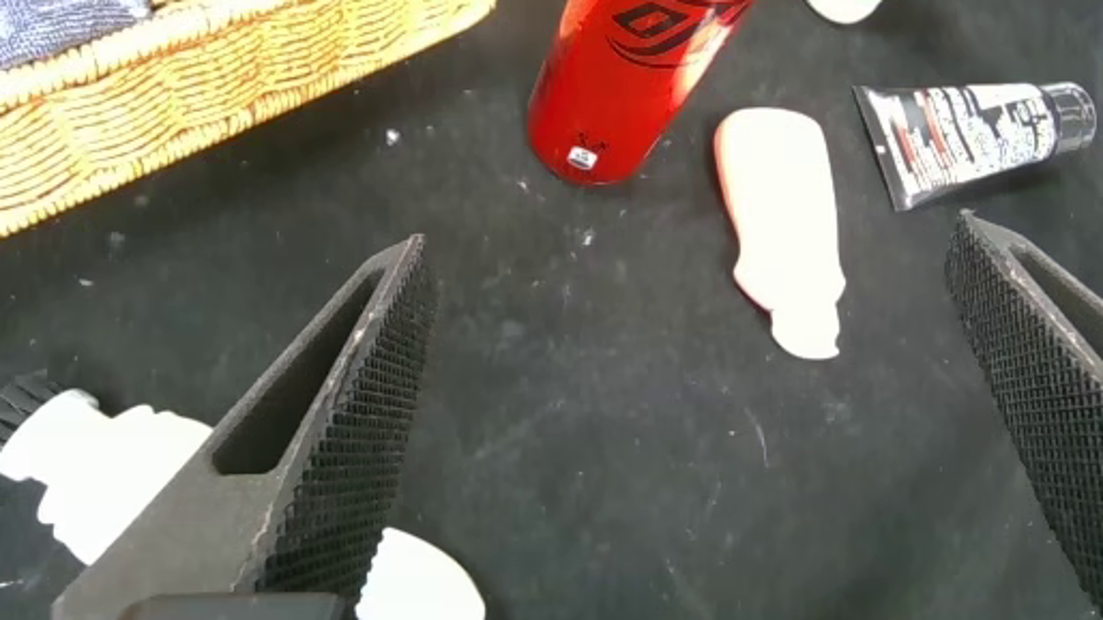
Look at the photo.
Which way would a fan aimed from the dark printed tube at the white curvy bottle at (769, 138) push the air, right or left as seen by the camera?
left
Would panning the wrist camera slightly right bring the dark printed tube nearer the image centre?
yes
